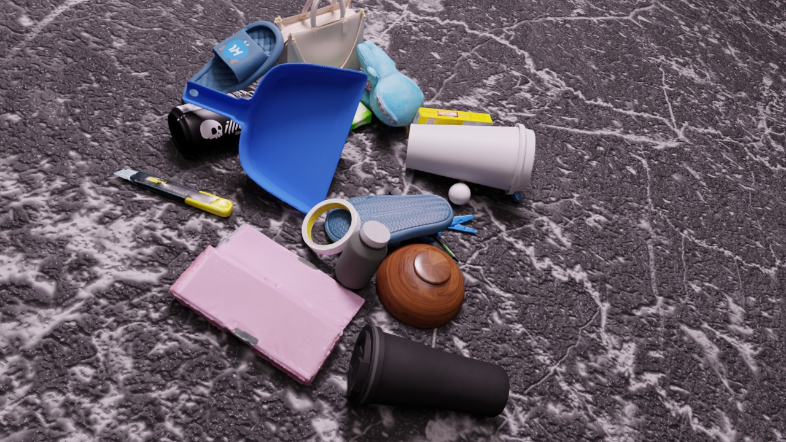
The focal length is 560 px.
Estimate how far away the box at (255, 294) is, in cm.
80.9
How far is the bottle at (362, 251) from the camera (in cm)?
84.7
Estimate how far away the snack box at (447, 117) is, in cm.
110.8
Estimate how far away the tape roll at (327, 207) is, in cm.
89.2
